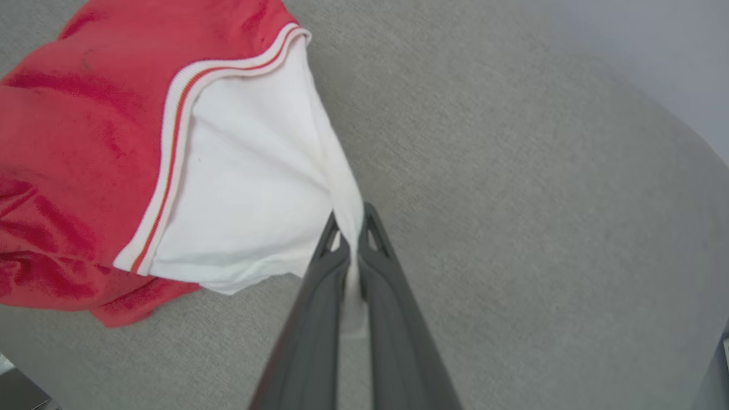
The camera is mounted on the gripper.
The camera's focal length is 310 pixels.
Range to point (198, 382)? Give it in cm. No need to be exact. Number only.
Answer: 21
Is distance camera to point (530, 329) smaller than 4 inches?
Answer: nope
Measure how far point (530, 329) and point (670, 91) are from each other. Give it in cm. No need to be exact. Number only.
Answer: 42
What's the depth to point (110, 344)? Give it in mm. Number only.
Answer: 202
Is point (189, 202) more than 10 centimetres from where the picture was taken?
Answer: yep
